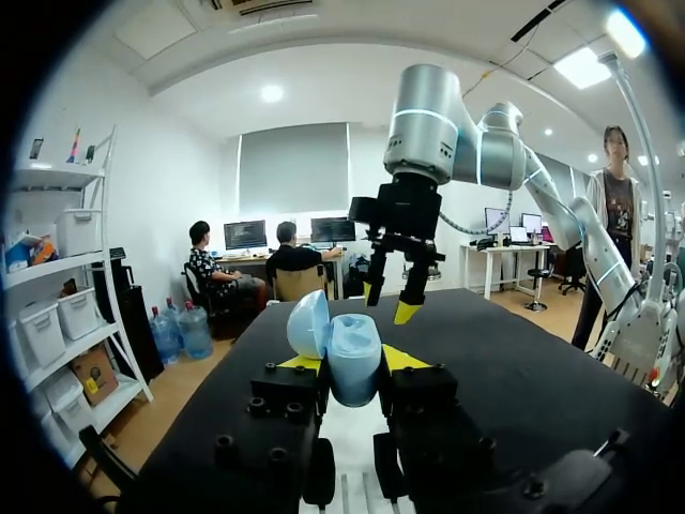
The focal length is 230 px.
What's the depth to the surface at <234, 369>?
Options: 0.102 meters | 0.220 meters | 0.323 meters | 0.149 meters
0.323 meters
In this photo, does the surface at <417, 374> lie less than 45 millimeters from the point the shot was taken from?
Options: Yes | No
No
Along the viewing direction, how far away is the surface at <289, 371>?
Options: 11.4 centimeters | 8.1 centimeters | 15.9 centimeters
8.1 centimeters
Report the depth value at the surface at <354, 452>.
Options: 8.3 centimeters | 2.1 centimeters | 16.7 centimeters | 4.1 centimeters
16.7 centimeters
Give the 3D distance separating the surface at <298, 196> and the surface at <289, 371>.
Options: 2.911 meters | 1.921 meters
2.911 meters
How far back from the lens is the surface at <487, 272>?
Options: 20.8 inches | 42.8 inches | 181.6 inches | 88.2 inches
88.2 inches
